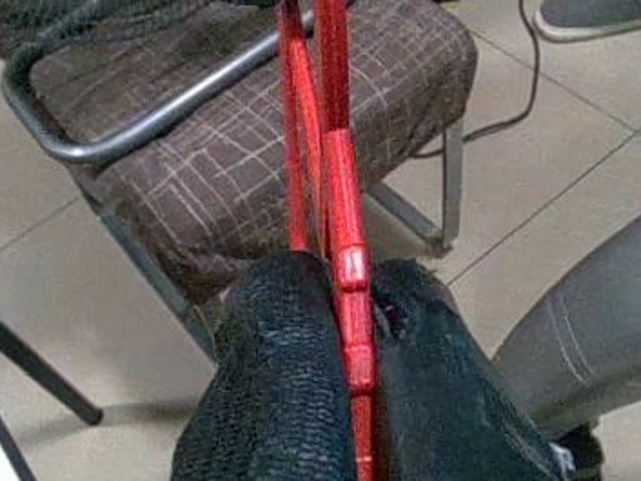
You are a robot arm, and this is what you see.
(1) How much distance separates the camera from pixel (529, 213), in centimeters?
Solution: The camera is 116.3 cm from pixel (529, 213).
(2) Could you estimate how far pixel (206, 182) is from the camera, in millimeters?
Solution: Looks like 717 mm.
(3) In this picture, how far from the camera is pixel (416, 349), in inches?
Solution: Roughly 2.9 in.
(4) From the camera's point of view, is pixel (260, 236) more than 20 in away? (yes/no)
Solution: yes
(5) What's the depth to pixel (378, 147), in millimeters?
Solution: 774 mm, roughly.
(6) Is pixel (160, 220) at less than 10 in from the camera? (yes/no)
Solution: no
